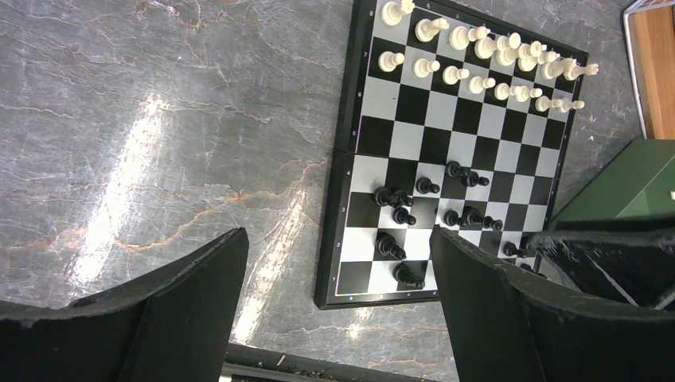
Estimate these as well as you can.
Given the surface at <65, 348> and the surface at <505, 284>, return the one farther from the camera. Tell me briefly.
Probably the surface at <505, 284>.

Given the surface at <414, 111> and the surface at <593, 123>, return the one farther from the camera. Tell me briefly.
Probably the surface at <593, 123>.

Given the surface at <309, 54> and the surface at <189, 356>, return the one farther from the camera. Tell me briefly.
Probably the surface at <309, 54>.

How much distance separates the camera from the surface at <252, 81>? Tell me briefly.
Maybe 0.264 meters.

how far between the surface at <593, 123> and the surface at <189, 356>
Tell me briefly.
Around 0.506 meters, point to point.

